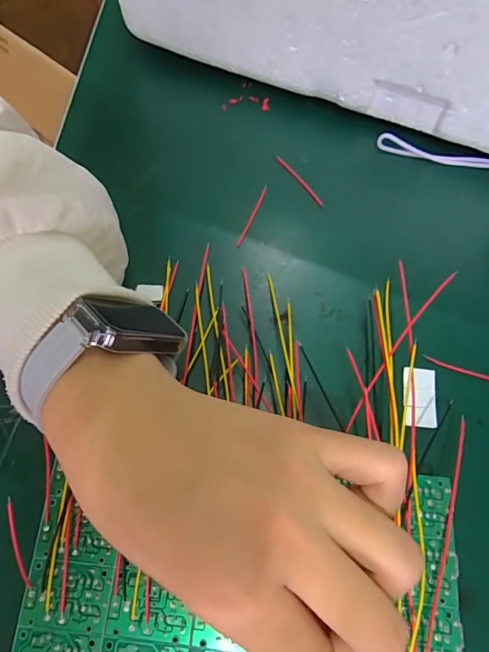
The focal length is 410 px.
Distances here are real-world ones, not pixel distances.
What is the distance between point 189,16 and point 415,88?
14.0 cm

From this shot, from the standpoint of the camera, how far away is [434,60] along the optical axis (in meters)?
0.24

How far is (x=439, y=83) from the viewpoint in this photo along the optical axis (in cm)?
25.2

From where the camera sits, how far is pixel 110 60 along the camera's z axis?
31.4 centimetres

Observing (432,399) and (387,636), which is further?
(432,399)

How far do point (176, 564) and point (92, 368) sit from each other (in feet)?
0.24

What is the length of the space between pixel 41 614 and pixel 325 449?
0.13 m

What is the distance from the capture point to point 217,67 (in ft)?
1.00

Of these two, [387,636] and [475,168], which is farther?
[475,168]

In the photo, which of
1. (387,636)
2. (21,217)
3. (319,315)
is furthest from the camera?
(319,315)

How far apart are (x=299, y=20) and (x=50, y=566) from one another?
0.987 ft

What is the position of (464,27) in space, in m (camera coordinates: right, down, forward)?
(0.102, -0.133, 0.228)

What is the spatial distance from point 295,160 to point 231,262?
3.46 inches

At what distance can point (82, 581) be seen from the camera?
0.498 feet

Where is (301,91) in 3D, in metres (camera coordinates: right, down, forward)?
(0.033, -0.139, 0.290)

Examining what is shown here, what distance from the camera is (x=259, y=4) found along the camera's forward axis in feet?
0.85

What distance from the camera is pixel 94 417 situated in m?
0.13

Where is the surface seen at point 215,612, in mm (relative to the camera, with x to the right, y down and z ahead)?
(-8, 75, 95)

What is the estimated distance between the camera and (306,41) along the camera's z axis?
263 mm

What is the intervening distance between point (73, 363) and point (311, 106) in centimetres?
23.8

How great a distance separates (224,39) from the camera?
28.3cm

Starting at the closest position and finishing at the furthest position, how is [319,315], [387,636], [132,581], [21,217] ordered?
[387,636]
[132,581]
[21,217]
[319,315]

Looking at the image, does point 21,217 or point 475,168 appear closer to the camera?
point 21,217
